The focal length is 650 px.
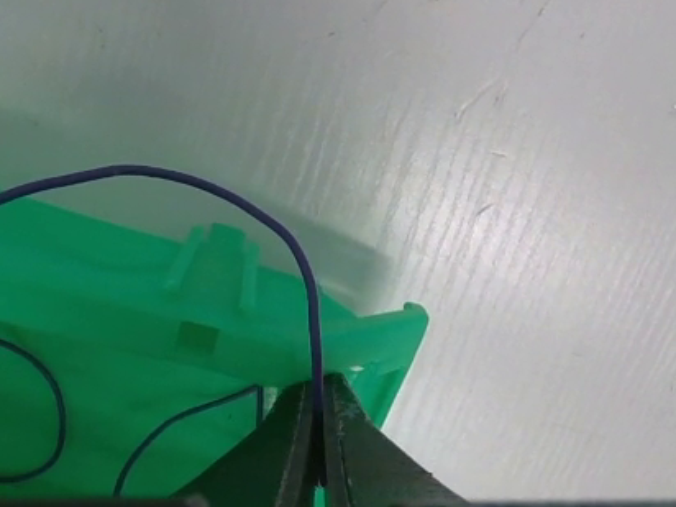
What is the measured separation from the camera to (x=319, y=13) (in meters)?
0.17

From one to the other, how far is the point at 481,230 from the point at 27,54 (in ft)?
0.44

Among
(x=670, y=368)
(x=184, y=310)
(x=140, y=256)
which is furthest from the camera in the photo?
(x=670, y=368)

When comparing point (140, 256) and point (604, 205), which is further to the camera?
point (604, 205)

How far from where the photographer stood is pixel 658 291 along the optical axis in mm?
203

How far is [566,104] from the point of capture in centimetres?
18.5

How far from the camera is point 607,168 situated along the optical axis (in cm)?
19.1

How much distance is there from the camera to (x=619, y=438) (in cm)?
21.7

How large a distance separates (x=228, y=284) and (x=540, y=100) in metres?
0.10

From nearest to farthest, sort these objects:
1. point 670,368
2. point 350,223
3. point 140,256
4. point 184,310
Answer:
1. point 184,310
2. point 140,256
3. point 350,223
4. point 670,368

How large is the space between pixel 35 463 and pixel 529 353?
164 millimetres

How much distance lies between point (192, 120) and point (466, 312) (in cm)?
9.9

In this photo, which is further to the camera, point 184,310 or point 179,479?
point 179,479

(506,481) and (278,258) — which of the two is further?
(506,481)

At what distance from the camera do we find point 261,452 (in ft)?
0.30

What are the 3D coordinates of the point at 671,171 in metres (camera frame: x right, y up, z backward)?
(0.098, 0.024, -0.192)

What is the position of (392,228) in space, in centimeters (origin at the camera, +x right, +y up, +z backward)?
(1.6, 0.7, -19.1)

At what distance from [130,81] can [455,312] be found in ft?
0.38

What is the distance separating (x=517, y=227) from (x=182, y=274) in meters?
0.10

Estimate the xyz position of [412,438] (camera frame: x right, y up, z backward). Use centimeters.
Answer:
(2.5, -6.2, -21.1)

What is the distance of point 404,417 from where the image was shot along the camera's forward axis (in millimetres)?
209

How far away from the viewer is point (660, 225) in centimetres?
19.7

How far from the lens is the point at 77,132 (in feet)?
0.58
